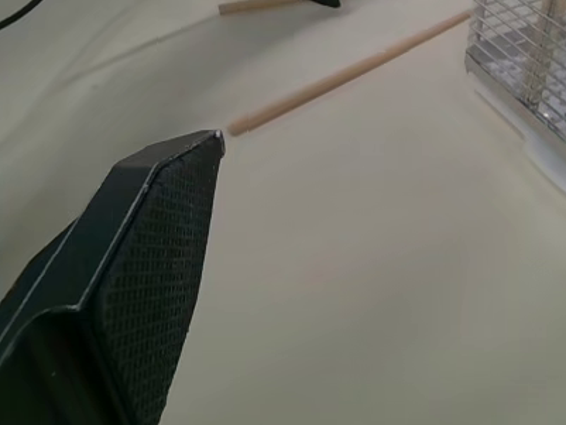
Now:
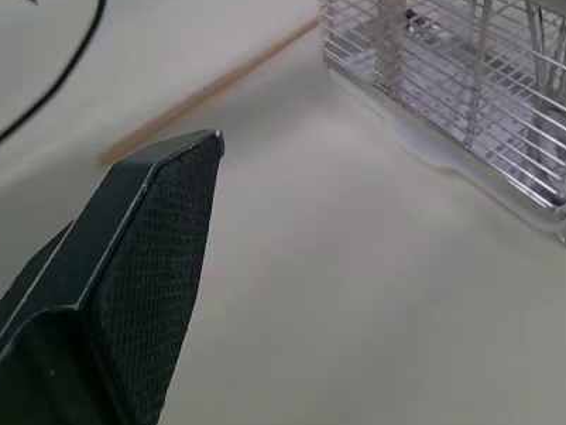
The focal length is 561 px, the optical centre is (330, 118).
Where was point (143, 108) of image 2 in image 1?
[274, 85]
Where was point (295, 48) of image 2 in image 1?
[434, 46]
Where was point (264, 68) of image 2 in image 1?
[400, 62]
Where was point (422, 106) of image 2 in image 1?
out of view
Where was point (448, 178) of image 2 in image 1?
out of view
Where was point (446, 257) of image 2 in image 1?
out of view
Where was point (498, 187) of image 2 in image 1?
out of view
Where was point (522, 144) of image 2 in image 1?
out of view
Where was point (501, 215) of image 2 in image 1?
out of view
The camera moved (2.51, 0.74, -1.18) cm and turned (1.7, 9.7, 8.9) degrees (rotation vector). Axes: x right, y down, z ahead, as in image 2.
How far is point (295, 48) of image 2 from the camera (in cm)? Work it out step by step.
Same point in image 1: (434, 46)
Lens distortion: small
Without the rotation = (434, 46) rotated by (-1.7, -9.7, -8.9) degrees = (327, 56)
Shift in x = 327 - 295 = 32 px
Pixels from centre = 327 - 330 = -3 px
Depth = (focal length * move right - pixels from centre * move ahead) / shift = (561 * 2.51 - (-3) * (-1.18)) / 32 = (1408.11 - 3.54) / 32 = 1404.57 / 32 = 43.9 cm
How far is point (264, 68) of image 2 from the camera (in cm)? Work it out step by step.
Same point in image 1: (400, 62)
Lens distortion: small
Without the rotation = (400, 62) rotated by (-1.7, -9.7, -8.9) degrees = (297, 76)
Shift in x = 297 - 264 = 33 px
Pixels from centre = 297 - 330 = -33 px
Depth = (focal length * move right - pixels from centre * move ahead) / shift = (561 * 2.51 - (-33) * (-1.18)) / 33 = (1408.11 - 38.94) / 33 = 1369.17 / 33 = 41.5 cm
